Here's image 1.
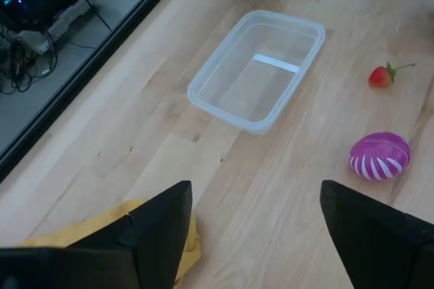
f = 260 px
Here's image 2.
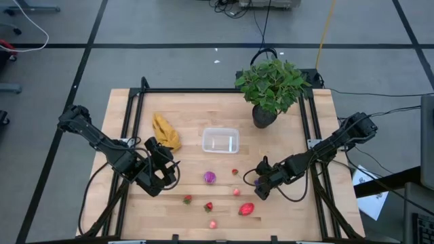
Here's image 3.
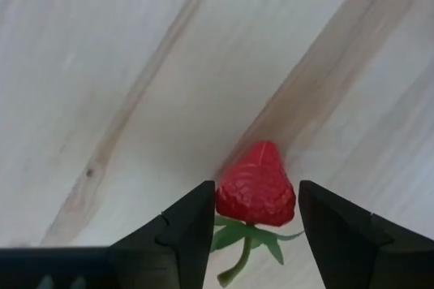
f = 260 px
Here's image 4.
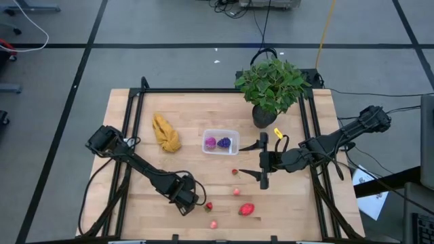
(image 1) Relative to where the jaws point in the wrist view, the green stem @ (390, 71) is 3.5 cm up.
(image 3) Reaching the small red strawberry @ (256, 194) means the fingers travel 0.2 cm left, 0.8 cm up and 1.4 cm back.
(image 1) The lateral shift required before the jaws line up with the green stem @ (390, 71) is 18.1 cm right.
